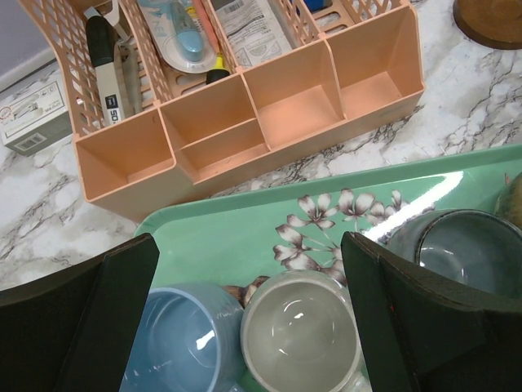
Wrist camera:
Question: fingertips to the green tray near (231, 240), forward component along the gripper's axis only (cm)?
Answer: 10 centimetres

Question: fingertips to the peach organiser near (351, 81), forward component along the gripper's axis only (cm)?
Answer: 25 centimetres

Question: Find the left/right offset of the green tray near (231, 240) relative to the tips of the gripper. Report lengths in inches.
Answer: 1 inch left

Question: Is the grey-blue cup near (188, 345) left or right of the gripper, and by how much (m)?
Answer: 0.06 metres left

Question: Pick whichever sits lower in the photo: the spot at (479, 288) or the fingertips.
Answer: the spot at (479, 288)

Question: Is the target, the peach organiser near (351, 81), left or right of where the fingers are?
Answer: right

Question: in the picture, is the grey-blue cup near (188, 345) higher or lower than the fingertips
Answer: lower

